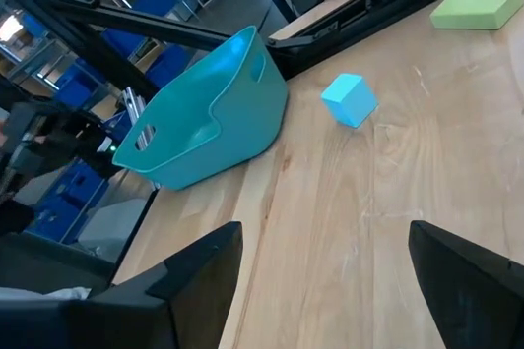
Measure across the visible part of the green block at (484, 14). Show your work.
True size ≈ 6.1 cm
Opposite edges: (431, 14), (513, 14)
Size in the image = 513 - 431 = 82 px
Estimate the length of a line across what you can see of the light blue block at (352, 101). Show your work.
True size ≈ 3.9 cm
Opposite edges: (333, 82), (366, 115)
Size in the image = sqrt((366 - 333)^2 + (115 - 82)^2) = 47 px
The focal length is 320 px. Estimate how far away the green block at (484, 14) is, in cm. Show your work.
Distance from the camera = focal length * true size / size in the image = 320 * 6.1 / 82 = 23.8 cm
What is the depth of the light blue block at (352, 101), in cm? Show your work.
Distance from the camera = focal length * true size / size in the image = 320 * 3.9 / 47 = 26.6 cm
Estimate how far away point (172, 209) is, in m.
0.384
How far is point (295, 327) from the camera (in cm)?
18.8
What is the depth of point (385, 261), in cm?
17.9
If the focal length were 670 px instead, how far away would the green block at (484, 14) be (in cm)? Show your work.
Distance from the camera = focal length * true size / size in the image = 670 * 6.1 / 82 = 49.8 cm
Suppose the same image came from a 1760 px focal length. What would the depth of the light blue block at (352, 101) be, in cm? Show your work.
Distance from the camera = focal length * true size / size in the image = 1760 * 3.9 / 47 = 146.0 cm
